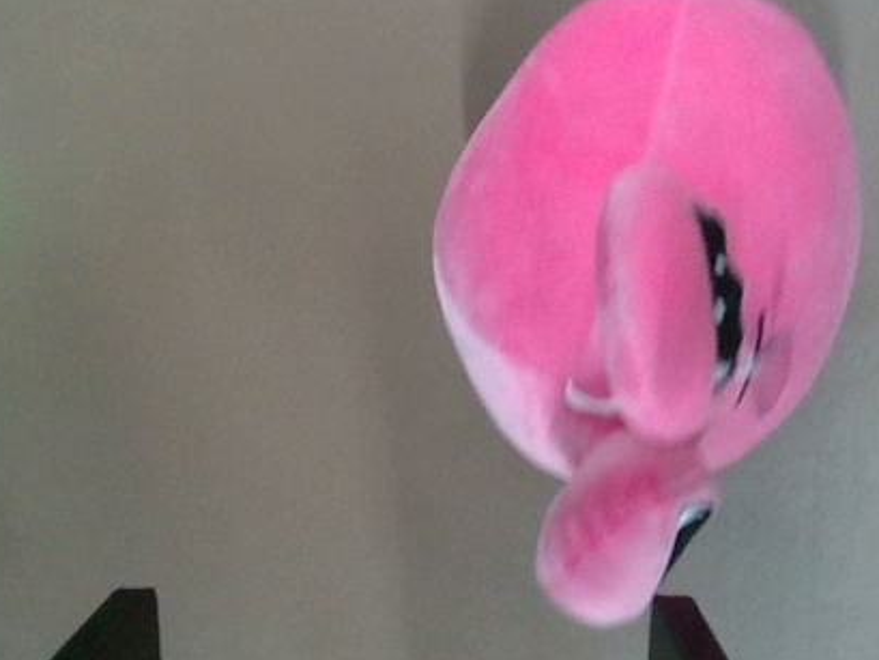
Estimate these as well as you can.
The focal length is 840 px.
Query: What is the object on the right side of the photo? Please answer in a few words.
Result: A pink plush toy
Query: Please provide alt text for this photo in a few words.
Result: Pink plush toy on a plain grayish surface
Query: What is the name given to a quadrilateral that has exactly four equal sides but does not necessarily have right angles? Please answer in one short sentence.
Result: Such a quadrilateral is called a rhombus.
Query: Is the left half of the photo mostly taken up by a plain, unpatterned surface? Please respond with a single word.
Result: Yes
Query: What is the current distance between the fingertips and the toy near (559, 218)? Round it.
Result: 13 centimetres
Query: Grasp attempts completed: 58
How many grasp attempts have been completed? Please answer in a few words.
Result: 58 grasp attempts
